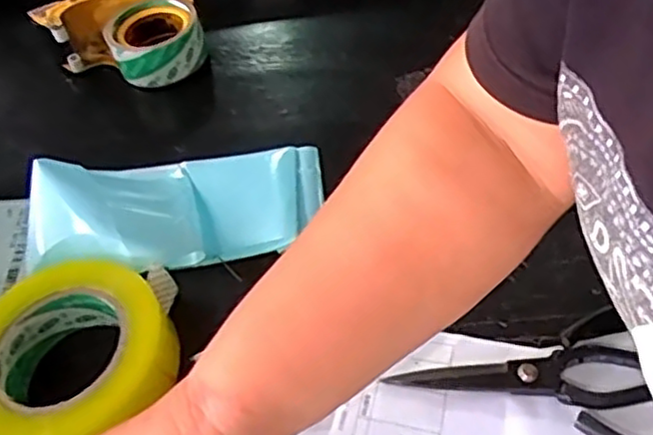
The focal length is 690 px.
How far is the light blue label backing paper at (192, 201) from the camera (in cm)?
51.8
